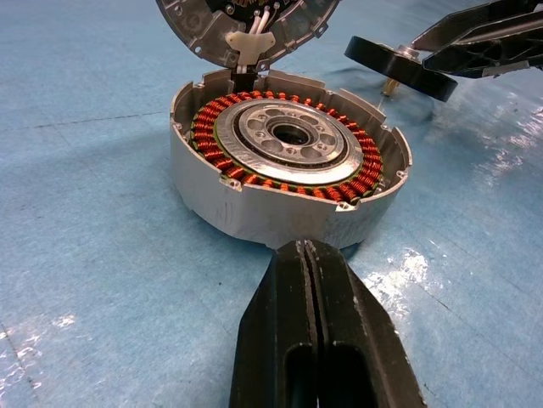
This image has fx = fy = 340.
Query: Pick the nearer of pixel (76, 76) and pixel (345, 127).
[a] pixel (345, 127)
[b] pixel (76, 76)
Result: [a]
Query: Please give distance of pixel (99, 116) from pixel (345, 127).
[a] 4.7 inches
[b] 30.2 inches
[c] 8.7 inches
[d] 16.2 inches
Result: [a]
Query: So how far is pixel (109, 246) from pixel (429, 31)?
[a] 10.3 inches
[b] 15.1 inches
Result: [a]
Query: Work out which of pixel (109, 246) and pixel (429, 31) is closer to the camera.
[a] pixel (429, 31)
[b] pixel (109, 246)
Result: [b]
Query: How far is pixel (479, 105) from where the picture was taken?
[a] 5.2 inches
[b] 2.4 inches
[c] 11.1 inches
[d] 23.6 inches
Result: [c]
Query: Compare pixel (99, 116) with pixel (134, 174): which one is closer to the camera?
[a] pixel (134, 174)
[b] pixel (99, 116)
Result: [a]
